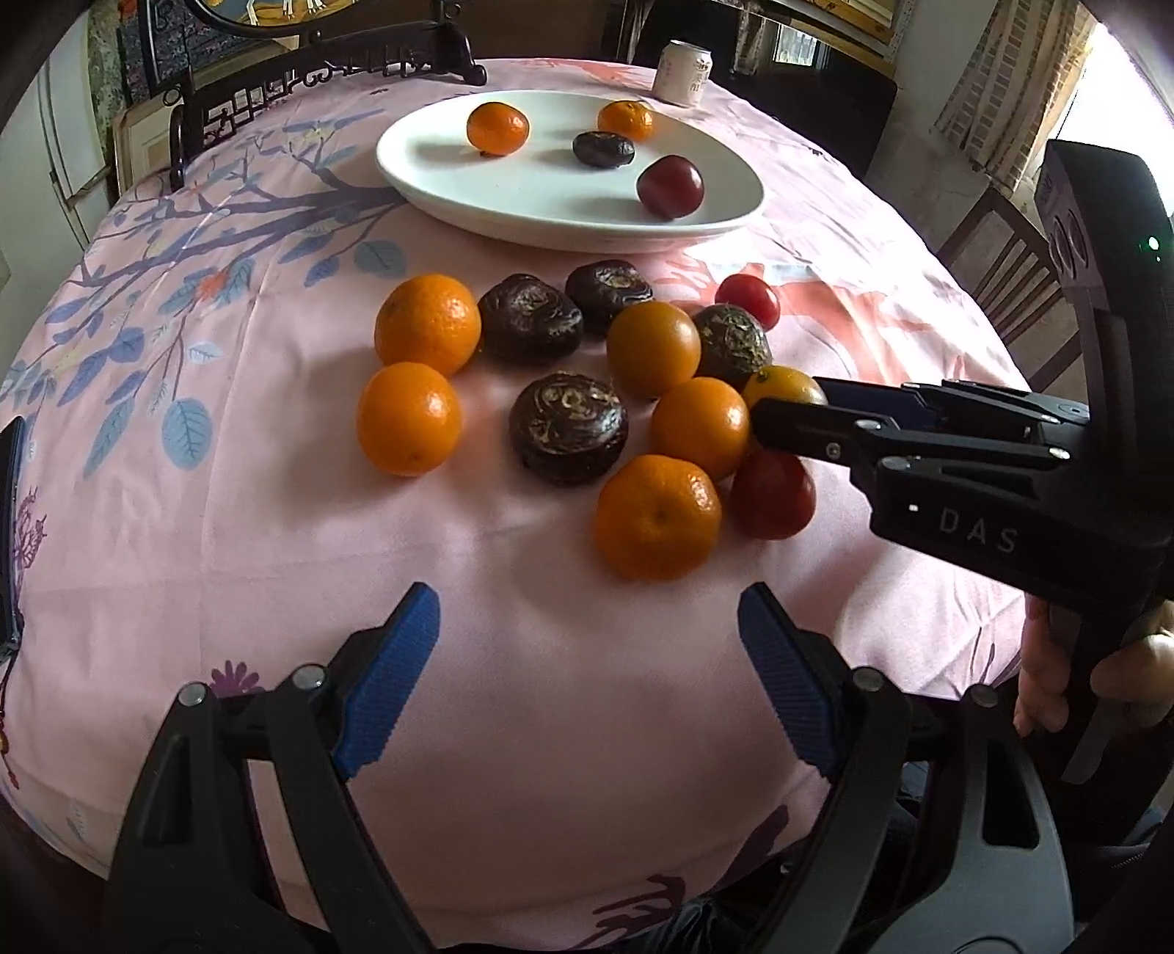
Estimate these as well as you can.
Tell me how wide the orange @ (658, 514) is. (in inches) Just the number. 1.4
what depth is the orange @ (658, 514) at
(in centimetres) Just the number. 12.1
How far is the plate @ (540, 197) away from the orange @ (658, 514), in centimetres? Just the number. 21.0
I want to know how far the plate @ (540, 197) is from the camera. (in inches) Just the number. 9.2
